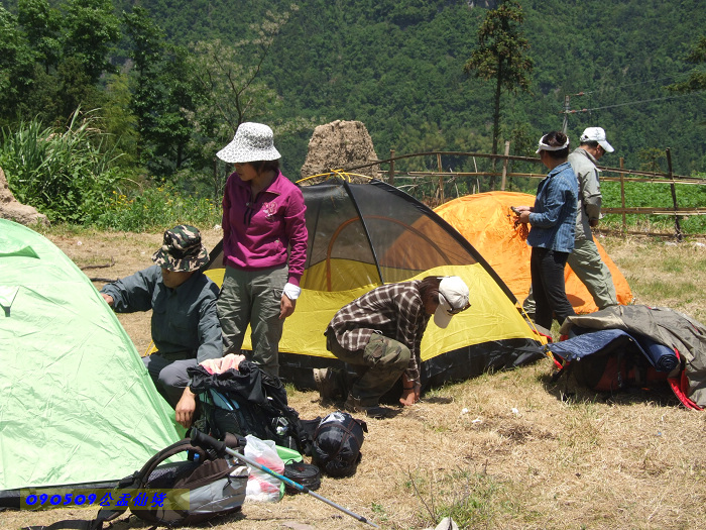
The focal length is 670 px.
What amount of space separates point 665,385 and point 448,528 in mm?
2319

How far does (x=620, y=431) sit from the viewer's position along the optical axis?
12.4 feet

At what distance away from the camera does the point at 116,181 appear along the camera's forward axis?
11.9 meters

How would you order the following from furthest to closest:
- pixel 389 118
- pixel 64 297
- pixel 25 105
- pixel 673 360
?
pixel 389 118, pixel 25 105, pixel 673 360, pixel 64 297

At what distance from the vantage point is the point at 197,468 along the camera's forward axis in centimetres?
274

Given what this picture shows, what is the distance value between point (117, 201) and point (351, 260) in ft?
25.3

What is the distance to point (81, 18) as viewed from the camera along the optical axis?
3212cm

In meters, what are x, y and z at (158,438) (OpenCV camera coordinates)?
(-0.91, 0.82, 3.15)

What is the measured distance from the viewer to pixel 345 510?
269cm

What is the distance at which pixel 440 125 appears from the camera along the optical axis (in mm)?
66812

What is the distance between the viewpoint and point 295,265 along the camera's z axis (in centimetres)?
378

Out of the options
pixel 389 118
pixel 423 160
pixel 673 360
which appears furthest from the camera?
pixel 389 118

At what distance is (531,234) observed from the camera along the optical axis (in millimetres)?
5039

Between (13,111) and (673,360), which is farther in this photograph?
(13,111)

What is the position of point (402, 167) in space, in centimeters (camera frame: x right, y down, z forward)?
(359, -703, 4803)

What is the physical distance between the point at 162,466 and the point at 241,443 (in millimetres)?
347

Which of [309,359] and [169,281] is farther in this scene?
[309,359]

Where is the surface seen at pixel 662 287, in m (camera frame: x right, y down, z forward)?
(3.36, 0.24, 7.27)

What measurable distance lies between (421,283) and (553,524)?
5.29 ft

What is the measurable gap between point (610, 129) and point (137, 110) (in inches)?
1810

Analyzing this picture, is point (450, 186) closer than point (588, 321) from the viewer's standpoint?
No

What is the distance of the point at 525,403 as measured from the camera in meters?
4.28

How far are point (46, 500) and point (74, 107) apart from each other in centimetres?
2838
